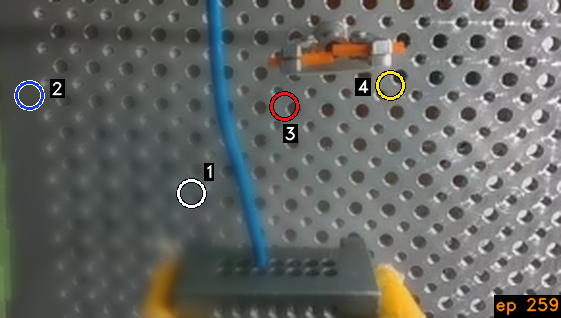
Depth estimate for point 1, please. about 0.360 metres
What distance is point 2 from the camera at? about 0.355 metres
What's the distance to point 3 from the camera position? about 0.343 metres
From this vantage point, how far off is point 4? about 0.335 metres
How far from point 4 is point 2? about 0.216 metres
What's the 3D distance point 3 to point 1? about 0.080 metres
